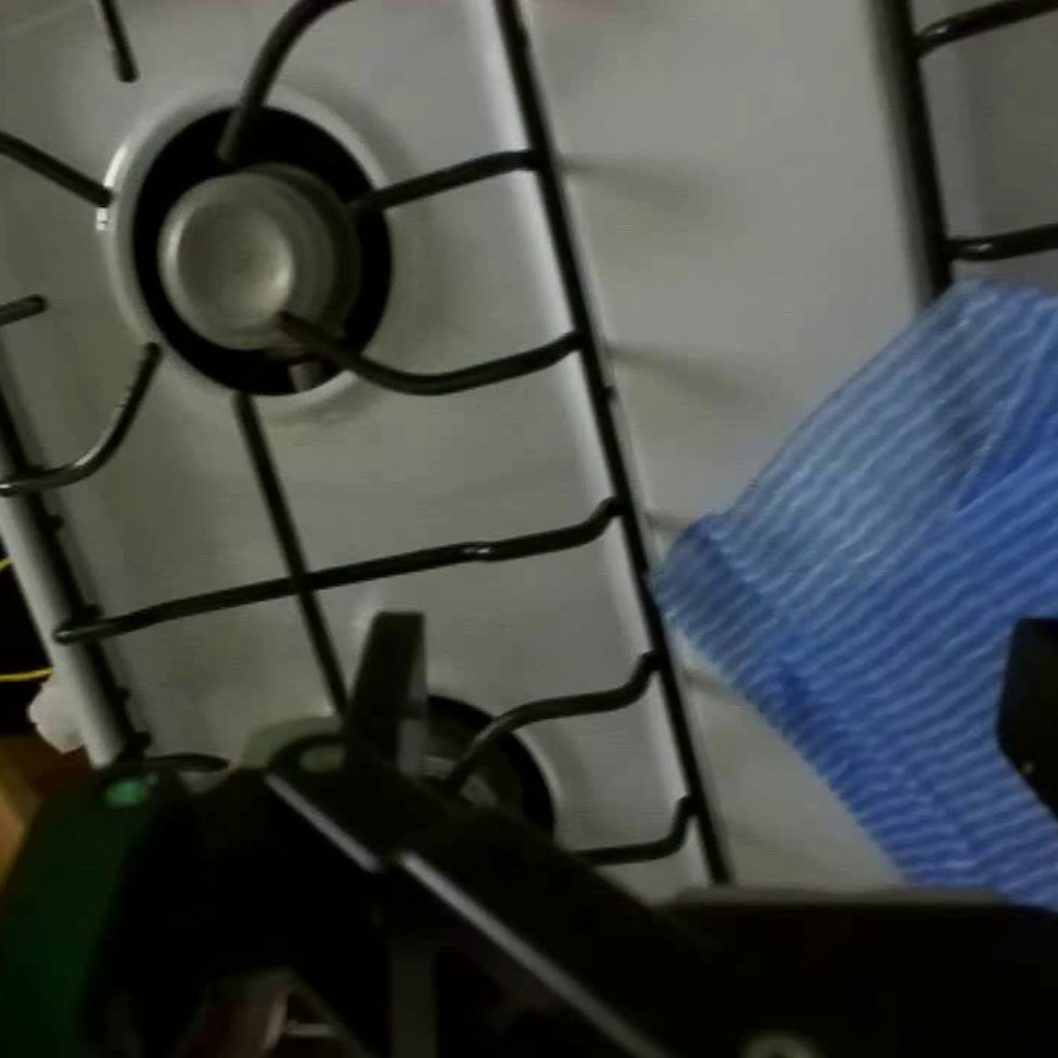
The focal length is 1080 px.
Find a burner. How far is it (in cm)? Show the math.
Location: (254, 252)
Opposite edges: (134, 256), (388, 248)
Size in the image = √((388 − 134)² + (256 − 248)²) = 254 px
Real size ≈ 9.6 cm
Distance from the camera = focal length × real size ÷ size in the image = 1080 × 9.6 ÷ 254 = 40.8 cm
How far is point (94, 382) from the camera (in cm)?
41.4
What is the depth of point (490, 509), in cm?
39.1
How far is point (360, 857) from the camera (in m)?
0.097
